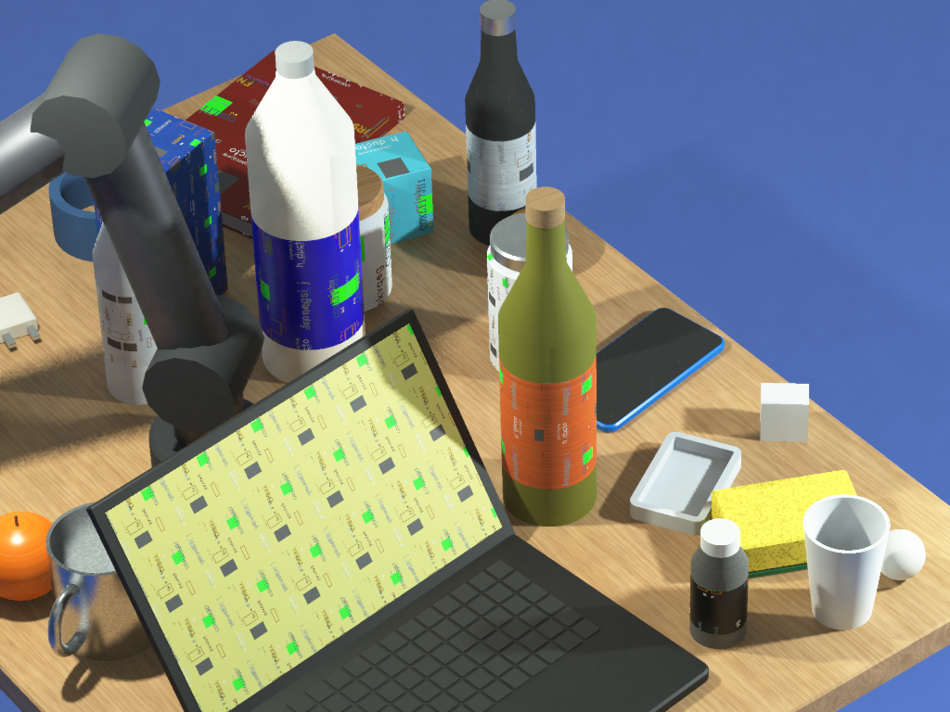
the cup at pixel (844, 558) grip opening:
0.2 ft.
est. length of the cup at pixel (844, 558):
0.3 ft.
